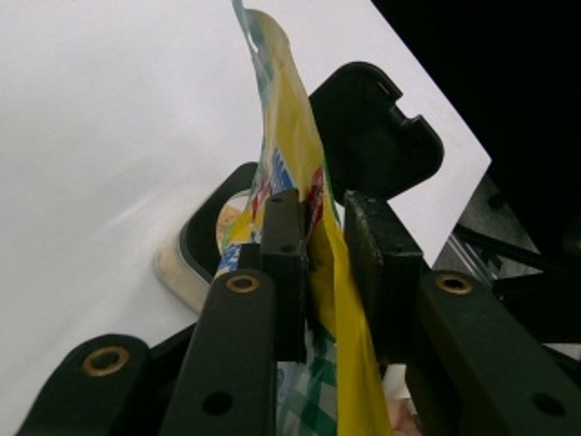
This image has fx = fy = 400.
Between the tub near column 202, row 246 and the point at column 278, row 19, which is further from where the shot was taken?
That's the point at column 278, row 19.
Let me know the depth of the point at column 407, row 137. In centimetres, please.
The camera is 19.7cm from the point at column 407, row 137.
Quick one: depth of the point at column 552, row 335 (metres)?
Estimated at 0.476m.
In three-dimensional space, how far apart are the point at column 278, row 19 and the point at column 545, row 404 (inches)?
I'd say 15.8in.
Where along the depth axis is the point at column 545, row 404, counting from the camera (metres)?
0.051m, roughly.
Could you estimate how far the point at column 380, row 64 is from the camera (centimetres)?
It's 44.5cm away.
